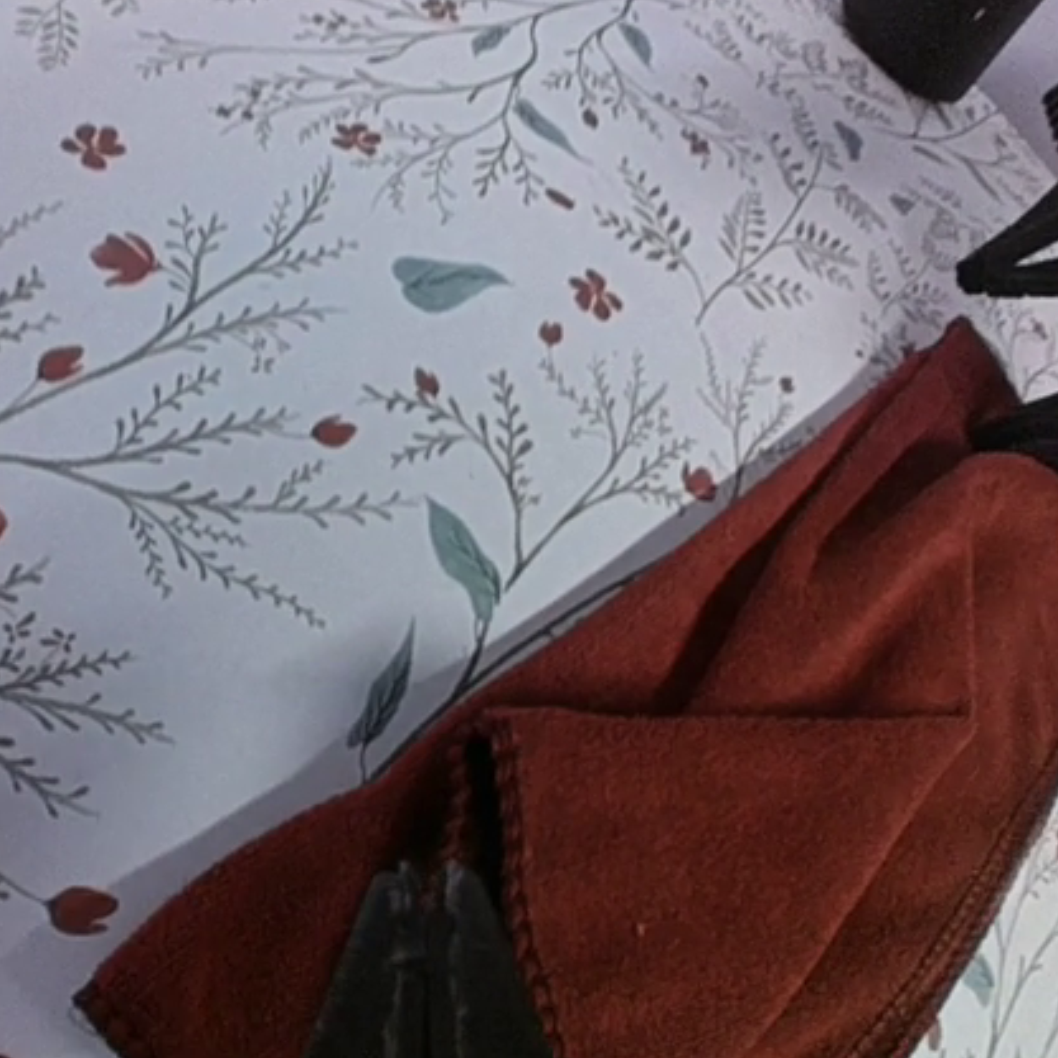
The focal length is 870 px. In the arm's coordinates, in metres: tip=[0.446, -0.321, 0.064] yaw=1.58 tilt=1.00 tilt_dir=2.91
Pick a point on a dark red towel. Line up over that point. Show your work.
Dark red towel: pixel (777, 772)
Where the gripper would land: (333, 904)
Gap right in the picture ≈ 0.089 m
Gap up in the picture ≈ 0.022 m
Picture right, in the arm's axes = (cos(yaw), sin(yaw)) = (cos(1.58), sin(1.58)) = (-0.009, 1.000)
Picture up, in the arm's axes = (-sin(yaw), cos(yaw)) = (-1.000, -0.009)
Move = gap right · picture right + gap up · picture up = 0.089 · (-0.009, 1.000) + 0.022 · (-1.000, -0.009) = (-0.023, 0.089) m
New position = tip + move = (0.446, -0.321) + (-0.023, 0.089) = (0.423, -0.232) m
Distance to move = √((-0.023)² + 0.089²) = 0.092 m
Lined up before the move (within 0.02 m)? 0.092 ≥ 0.02, so no
